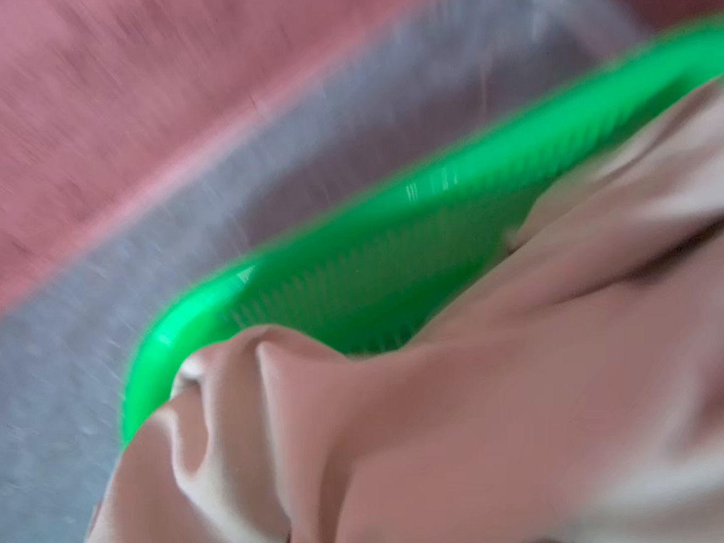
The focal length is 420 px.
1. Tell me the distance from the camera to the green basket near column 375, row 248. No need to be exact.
~24 centimeters
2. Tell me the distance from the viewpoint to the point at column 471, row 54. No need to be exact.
~35 centimeters
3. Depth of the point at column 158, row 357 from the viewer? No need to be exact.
~24 centimeters
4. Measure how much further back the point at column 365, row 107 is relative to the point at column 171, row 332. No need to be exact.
~12 centimeters
